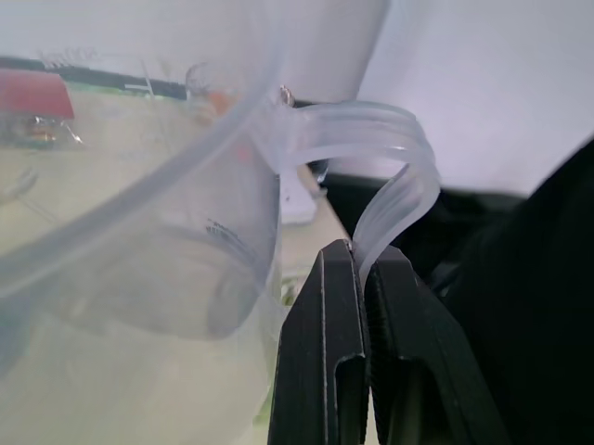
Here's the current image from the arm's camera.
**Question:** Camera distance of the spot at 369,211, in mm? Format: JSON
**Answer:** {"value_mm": 83}

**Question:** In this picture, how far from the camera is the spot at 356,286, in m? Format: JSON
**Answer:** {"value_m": 0.070}

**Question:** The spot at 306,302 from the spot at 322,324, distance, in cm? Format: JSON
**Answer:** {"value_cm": 0.6}

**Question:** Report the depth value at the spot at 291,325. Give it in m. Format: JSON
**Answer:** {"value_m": 0.065}

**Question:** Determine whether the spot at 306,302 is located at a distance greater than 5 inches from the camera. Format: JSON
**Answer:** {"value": false}

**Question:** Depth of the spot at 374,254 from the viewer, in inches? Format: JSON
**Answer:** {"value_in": 3.0}

